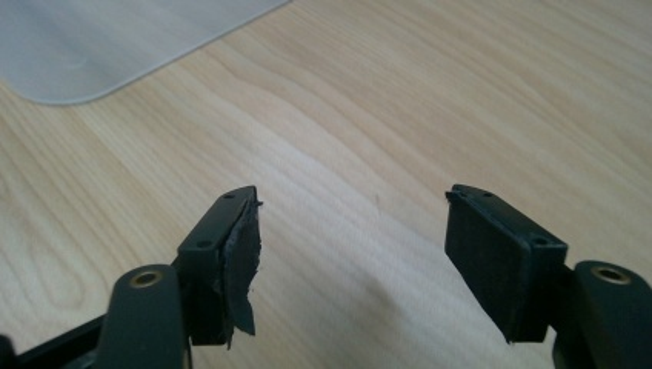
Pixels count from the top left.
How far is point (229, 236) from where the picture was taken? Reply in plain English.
From the lens, point (229, 236) is about 0.073 m away.

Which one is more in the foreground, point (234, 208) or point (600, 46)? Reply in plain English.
For point (234, 208) versus point (600, 46), closer to the camera is point (234, 208).

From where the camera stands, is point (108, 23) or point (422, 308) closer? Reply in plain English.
Between point (108, 23) and point (422, 308), the one closer to the camera is point (422, 308).

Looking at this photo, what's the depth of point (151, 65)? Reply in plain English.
The distance between the lens and point (151, 65) is 0.169 m.

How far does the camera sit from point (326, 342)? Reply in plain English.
Along the camera's viewing axis, point (326, 342) is 0.118 m out.

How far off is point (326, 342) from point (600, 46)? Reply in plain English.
Straight-line distance, point (600, 46) to point (326, 342): 0.274 m.

